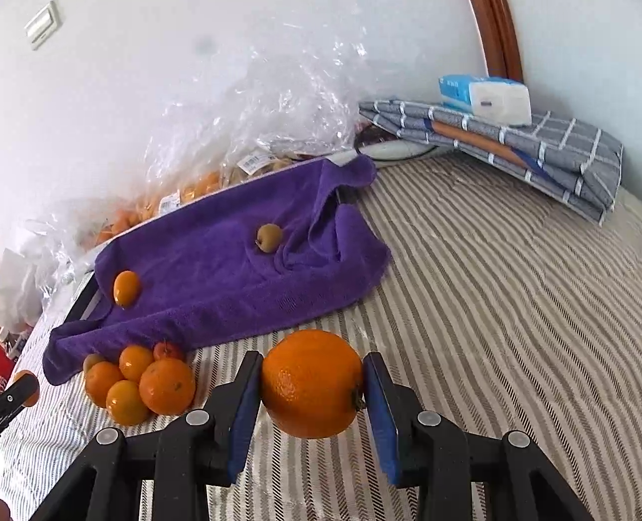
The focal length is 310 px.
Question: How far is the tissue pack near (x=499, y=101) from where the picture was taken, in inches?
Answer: 11.7

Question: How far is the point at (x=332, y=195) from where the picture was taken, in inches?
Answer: 10.9

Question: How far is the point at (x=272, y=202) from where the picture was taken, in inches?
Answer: 13.9

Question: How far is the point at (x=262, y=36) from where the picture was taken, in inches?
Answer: 15.8

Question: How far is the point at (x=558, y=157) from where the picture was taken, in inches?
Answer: 7.8

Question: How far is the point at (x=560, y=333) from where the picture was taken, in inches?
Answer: 5.5

